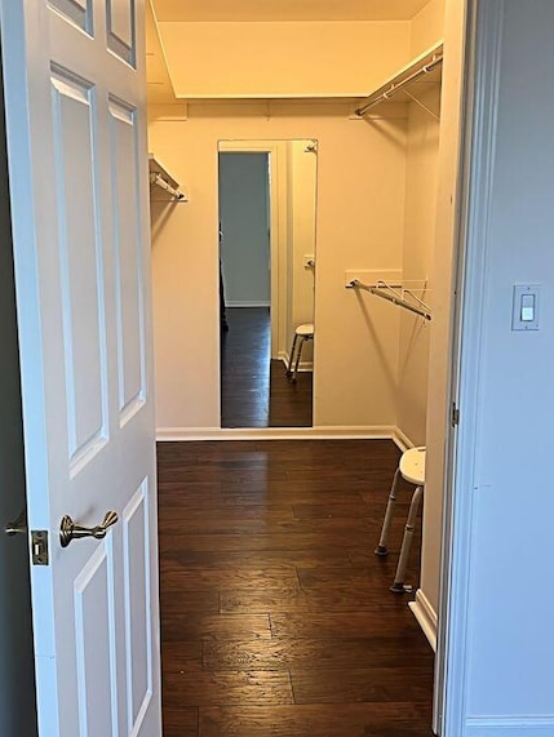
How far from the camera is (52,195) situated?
1169 mm

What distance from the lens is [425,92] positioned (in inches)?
170

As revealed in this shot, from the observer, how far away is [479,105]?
1878 millimetres

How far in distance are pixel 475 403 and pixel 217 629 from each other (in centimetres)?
132

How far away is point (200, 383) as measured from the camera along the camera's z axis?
5.15 metres

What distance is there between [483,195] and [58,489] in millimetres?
1267

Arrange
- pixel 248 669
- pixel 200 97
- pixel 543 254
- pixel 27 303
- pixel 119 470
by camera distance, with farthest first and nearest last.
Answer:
pixel 200 97, pixel 248 669, pixel 543 254, pixel 119 470, pixel 27 303

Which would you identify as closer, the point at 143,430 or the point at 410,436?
the point at 143,430

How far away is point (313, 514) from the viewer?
3865mm

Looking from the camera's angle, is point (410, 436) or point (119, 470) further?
point (410, 436)

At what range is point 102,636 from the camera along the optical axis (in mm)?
1501

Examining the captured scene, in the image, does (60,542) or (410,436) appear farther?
(410,436)

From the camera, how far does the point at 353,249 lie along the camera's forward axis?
505cm

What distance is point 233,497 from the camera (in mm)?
4090

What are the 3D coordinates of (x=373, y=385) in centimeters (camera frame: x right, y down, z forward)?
(65, 11, 522)

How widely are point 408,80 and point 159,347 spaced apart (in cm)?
233

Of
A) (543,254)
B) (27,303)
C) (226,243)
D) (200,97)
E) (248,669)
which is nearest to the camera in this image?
(27,303)

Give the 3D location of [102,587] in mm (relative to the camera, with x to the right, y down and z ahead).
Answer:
(-344, 432, 1493)

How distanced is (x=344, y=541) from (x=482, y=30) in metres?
2.31

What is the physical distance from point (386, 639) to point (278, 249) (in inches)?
140

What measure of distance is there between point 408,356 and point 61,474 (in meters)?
3.83

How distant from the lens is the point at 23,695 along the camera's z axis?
1791 millimetres

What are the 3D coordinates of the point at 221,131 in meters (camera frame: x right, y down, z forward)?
(-0.35, -1.50, 4.86)
